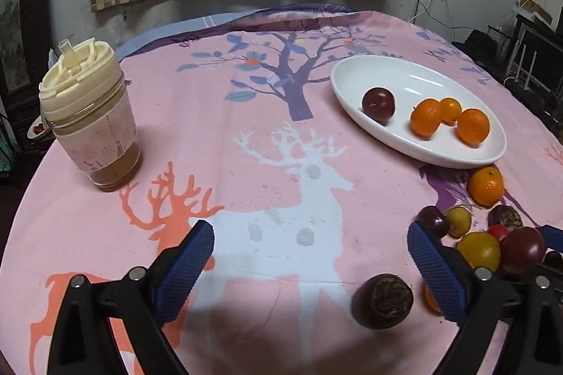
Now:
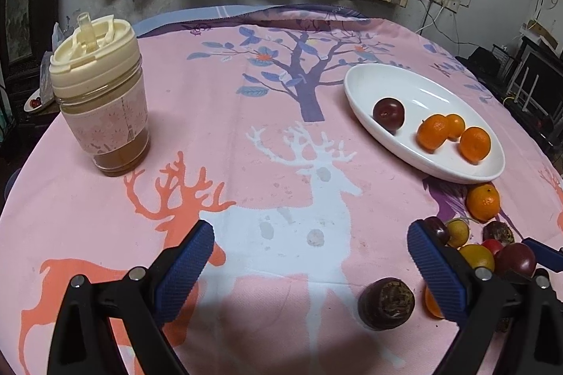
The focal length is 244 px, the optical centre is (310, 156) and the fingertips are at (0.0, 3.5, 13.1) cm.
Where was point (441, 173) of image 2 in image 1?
[439, 160]
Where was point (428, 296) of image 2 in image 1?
[428, 291]
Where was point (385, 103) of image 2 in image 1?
[373, 93]
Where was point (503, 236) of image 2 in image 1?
[510, 221]
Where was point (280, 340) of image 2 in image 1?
[272, 342]
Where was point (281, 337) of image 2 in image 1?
[273, 339]
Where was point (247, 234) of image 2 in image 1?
[236, 238]
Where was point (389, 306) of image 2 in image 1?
[383, 304]
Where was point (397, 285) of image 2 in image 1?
[391, 281]
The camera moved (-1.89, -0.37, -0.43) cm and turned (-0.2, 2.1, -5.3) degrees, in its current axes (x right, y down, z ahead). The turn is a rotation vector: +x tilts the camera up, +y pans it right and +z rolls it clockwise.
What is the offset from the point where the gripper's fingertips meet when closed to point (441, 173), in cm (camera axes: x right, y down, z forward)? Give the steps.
In image 1: (439, 160)
Lens distortion: too large to triangulate
Depth by eye ≈ 21.4 cm
Right of the camera ≈ 12.9 cm
Down from the camera ≈ 1.7 cm
Offset = (right, down, depth) - fingertips = (12.9, 1.7, 21.4) - (0.0, 3.5, 13.1) = (12.9, -1.8, 8.3) cm
Between the fingers? no
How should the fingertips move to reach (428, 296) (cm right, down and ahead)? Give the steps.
In image 1: (428, 291)
Lens distortion: too large to triangulate
Depth by eye ≈ 14.0 cm
Right of the camera ≈ 8.6 cm
Down from the camera ≈ 10.1 cm
Offset = (right, down, depth) - fingertips = (8.6, 10.1, 14.0) - (0.0, 3.5, 13.1) = (8.6, 6.6, 0.9) cm
Between the fingers? no
